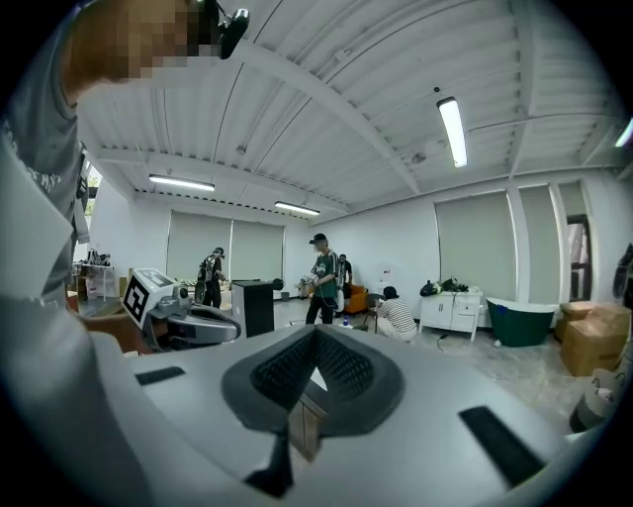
1. Taking pixel <391, 214> as the closer one, how much farther is pixel <236, 255>?
Pixel <236, 255> is 0.90 m farther back.
2. Between pixel <262, 254> and pixel <288, 191>, which is at greater depth?
Pixel <262, 254> is deeper.
3. What's the distance from my viewpoint to pixel <239, 171>?
Its depth is about 2.26 m.
4. does pixel <351, 190> sit further than 1.9 m away from the lens
Yes or no?
Yes.
5. How far would I have to move to get from pixel <262, 254> to pixel <391, 214> in a straight line?
approx 3.88 m
6. So is pixel <381, 128> further from the camera than 0.8 m, would you say? Yes or no?
Yes.
